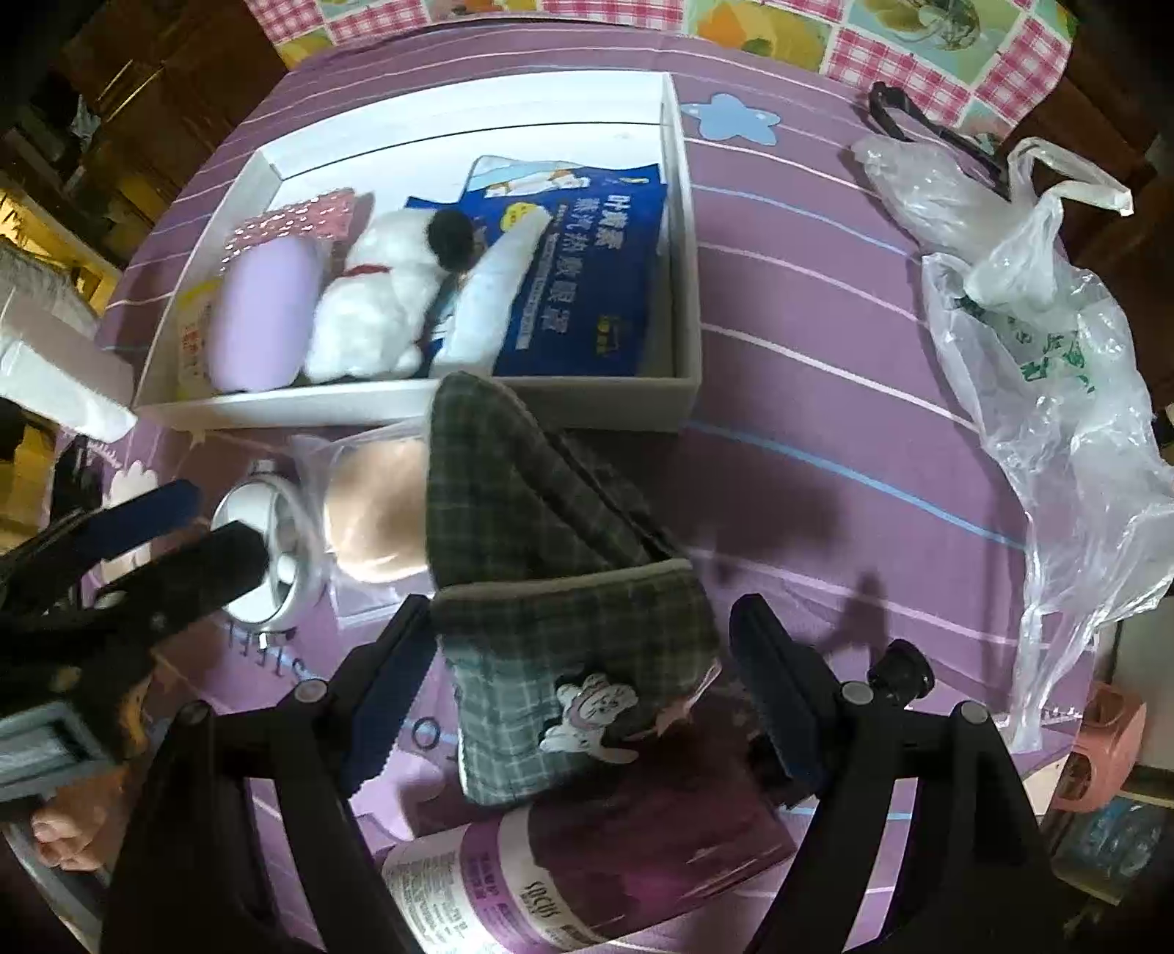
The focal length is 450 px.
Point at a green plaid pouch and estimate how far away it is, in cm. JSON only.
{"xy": [572, 621], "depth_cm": 10.0}
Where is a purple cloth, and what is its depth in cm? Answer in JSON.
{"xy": [829, 478], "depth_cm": 14.8}
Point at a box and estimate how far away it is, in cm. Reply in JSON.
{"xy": [417, 144], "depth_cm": 20.5}
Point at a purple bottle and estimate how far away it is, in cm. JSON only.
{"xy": [263, 316], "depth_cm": 12.6}
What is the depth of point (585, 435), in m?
0.158
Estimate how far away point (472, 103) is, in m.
0.181
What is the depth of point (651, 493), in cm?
15.3
